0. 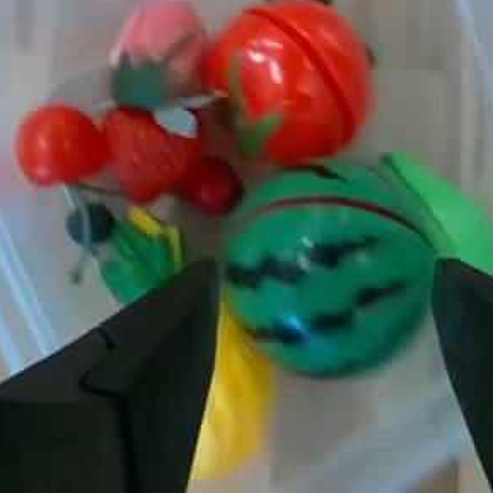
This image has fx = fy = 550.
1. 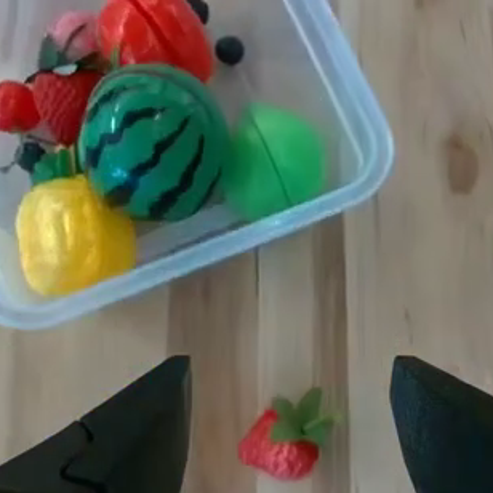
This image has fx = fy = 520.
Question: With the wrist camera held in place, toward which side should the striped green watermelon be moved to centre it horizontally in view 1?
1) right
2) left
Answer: 1

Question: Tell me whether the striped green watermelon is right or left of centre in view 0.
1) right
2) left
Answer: 1

